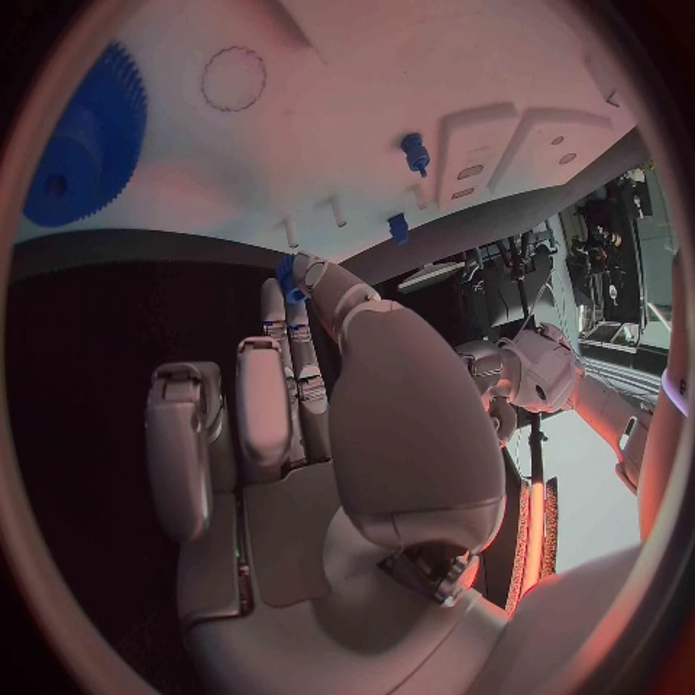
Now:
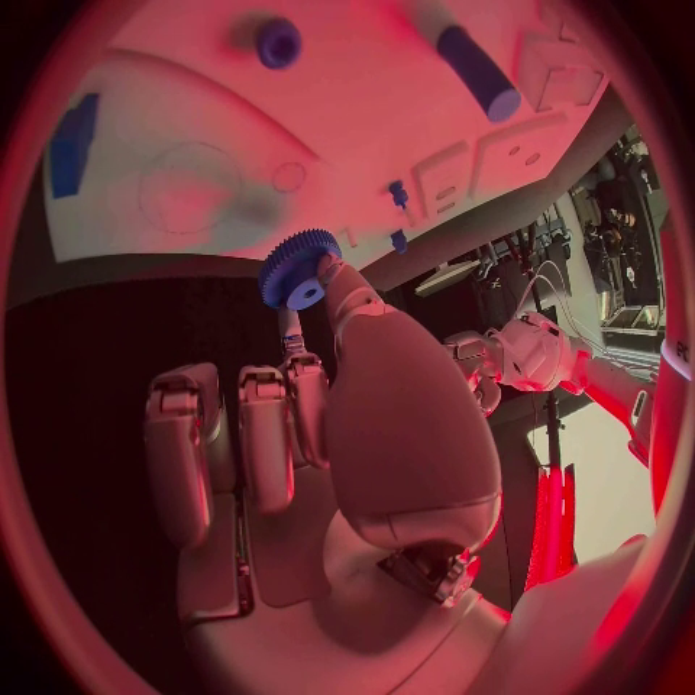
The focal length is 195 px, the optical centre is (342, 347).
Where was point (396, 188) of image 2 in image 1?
[413, 145]
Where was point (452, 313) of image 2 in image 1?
[432, 312]
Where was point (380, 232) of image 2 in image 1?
[377, 212]
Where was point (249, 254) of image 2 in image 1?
[190, 223]
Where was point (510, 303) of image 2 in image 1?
[495, 308]
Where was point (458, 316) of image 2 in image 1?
[438, 316]
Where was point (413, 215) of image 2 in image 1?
[424, 193]
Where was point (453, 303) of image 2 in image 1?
[434, 302]
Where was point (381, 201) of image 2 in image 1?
[388, 164]
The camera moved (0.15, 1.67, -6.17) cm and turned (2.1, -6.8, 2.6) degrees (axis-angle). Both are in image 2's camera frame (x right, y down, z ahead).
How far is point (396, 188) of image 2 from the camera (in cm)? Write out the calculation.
Match in image 1: (413, 145)
Lens distortion: too large to triangulate
Estimated depth ≈ 14.9 cm
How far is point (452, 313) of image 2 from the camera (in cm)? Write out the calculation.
Match in image 1: (432, 312)
Lens distortion: too large to triangulate
Estimated depth ≈ 234.9 cm
